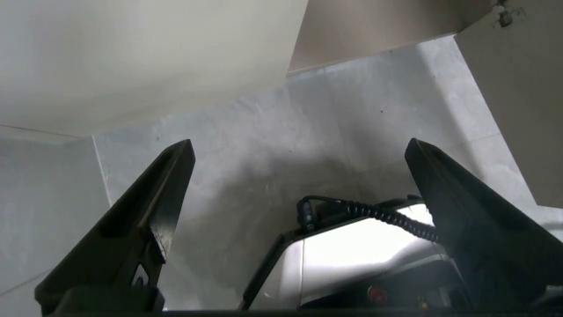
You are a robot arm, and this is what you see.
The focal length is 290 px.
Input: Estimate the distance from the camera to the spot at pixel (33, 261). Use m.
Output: 0.410m.
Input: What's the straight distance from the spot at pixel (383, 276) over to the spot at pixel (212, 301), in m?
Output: 0.404m.
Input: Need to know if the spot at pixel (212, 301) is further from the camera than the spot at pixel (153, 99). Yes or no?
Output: Yes.
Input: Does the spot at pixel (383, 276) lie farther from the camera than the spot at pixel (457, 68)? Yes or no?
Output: No.
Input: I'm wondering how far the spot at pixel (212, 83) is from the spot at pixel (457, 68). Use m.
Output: 0.612m.
